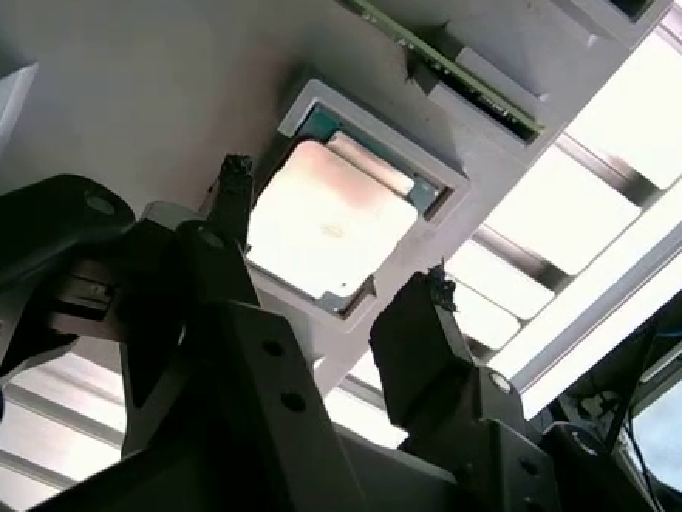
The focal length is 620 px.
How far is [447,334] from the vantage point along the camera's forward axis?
134mm

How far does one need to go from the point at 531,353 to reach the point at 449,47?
0.412 feet

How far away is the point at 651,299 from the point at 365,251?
0.12 m

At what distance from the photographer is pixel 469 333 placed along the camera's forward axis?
23.9 cm

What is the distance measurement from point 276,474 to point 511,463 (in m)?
0.04

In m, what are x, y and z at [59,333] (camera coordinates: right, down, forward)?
(-0.047, 0.013, 0.099)

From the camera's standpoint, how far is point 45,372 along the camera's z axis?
0.23 m

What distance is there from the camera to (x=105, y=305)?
0.10 meters

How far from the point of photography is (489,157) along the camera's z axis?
7.66 inches

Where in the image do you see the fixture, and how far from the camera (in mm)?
[96, 47], 171 mm

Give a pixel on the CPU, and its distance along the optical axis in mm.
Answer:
(331, 226), 187 mm

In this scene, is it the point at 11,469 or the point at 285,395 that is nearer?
the point at 285,395

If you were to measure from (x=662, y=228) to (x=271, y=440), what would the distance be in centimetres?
19.4

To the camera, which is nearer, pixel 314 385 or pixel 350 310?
pixel 314 385

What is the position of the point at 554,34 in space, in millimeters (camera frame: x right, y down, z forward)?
(58, -61, 179)

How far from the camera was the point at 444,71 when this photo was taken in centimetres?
16.4

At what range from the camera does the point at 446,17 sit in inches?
6.85

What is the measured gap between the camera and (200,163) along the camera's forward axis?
19.0 centimetres

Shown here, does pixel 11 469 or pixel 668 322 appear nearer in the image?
pixel 11 469
